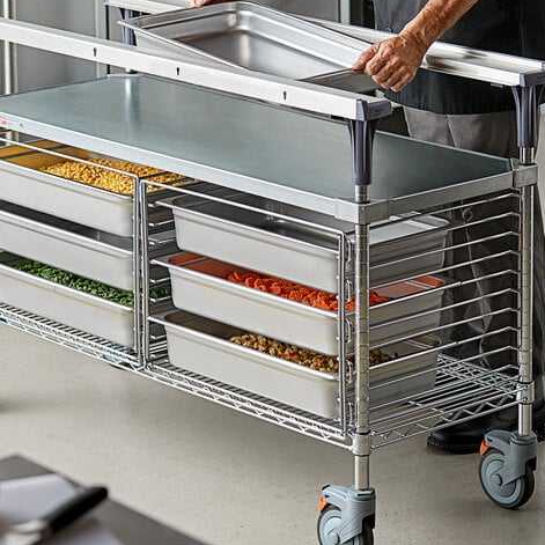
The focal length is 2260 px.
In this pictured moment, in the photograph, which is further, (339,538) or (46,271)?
(46,271)

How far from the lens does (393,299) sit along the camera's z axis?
421cm

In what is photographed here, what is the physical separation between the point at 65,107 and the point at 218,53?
47 cm

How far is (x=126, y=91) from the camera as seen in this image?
529cm

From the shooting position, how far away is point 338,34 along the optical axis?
4.49 meters

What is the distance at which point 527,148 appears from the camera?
4288mm

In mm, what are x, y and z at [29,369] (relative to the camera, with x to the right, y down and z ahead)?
(-609, 244, 5658)

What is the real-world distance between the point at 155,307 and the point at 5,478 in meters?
2.43

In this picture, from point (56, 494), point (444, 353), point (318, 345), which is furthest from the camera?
point (444, 353)

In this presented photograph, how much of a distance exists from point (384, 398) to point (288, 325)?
9.5 inches

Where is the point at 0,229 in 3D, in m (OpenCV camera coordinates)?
(-0.61, -0.10, 5.03)

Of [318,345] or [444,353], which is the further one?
[444,353]

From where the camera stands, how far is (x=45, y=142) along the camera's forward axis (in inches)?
207

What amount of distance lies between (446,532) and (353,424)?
1.25 feet

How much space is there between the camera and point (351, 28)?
466 centimetres

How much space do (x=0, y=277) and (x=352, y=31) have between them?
1039mm

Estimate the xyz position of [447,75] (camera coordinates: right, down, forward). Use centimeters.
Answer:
(37, -41, 474)

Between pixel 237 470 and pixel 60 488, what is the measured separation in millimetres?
2640

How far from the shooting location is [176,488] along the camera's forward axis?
4.67 metres

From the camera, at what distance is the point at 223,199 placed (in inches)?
173

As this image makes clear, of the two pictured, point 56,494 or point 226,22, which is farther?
point 226,22

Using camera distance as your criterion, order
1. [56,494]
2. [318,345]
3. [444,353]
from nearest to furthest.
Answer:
[56,494], [318,345], [444,353]

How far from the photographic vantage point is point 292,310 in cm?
418
